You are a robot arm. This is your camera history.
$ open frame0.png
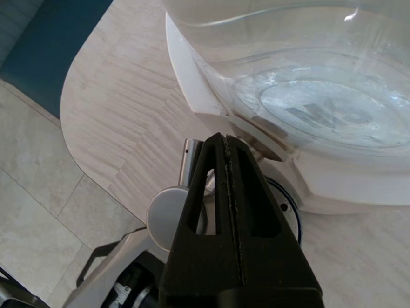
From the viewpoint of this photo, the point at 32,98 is 881 mm away.
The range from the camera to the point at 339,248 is 331 mm.
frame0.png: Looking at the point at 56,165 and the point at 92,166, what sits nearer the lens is the point at 92,166.
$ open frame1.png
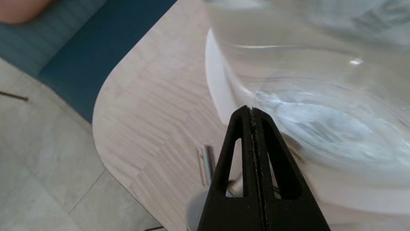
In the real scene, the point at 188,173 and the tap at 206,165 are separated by 31 mm, point to point.
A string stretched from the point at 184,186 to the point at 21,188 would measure 1407 mm.
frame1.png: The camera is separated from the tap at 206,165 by 400 mm.
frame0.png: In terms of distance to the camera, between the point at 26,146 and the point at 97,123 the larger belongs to the point at 26,146.
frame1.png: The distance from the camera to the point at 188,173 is 406 mm.
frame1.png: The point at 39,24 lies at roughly 962 mm from the camera.
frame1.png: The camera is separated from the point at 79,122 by 1494 mm.
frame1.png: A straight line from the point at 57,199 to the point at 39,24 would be 827 mm long.
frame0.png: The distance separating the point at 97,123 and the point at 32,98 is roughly 575 mm.
